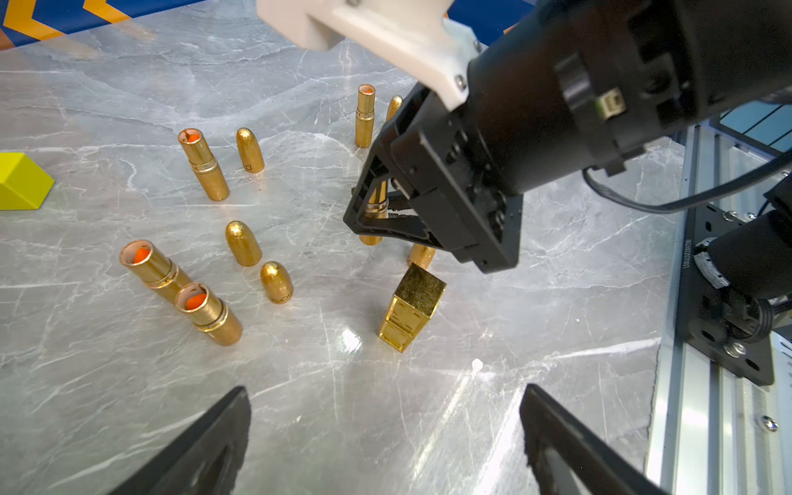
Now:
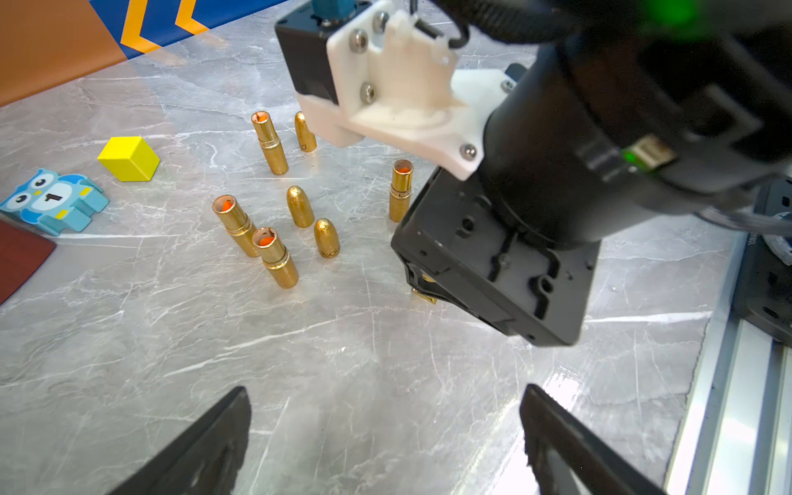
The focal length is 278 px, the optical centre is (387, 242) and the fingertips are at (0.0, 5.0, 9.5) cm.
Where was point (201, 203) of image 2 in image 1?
[113, 238]
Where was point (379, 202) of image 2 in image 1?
[338, 233]
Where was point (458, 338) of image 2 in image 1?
[429, 389]
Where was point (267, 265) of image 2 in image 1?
[199, 327]
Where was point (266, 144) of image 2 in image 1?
[199, 167]
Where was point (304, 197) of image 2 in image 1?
[247, 233]
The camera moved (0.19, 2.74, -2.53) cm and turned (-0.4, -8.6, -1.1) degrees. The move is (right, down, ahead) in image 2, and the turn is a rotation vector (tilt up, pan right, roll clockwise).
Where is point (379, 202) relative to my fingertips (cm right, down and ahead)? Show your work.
In image 1: (338, 233)
Lens distortion: small, but non-square pixels can throw off triangulation
Depth by eye: about 28.0 cm
Right of the camera: about -0.8 cm
Down from the camera: about -3.7 cm
From the fingertips = (right, down, depth) - fingertips = (-0.8, -3.7, 28.0) - (0.0, 5.0, 9.5) = (-0.8, -8.7, 18.5) cm
Between the fingers? no
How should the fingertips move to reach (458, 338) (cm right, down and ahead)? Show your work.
In image 1: (429, 389)
Lens distortion: small
Without the rotation = (429, 389) rotated by (0.4, 8.6, 1.1) degrees = (470, 393)
Disparity in y = 393 - 338 = 55 px
Pixels from centre = 393 - 242 = 151 px
Depth = (focal length * move down - pixels from centre * move ahead) / disparity = (278 * 2.74 - 151 * (-2.53)) / 55 = (761.72 - (-382.03)) / 55 = 1143.75 / 55 = 20.8 cm
Right of the camera: about 5.3 cm
Down from the camera: about 6.7 cm
From the fingertips = (right, down, depth) - fingertips = (5.3, 6.7, 20.8) - (0.0, 5.0, 9.5) = (5.3, 1.7, 11.3) cm
Between the fingers? no
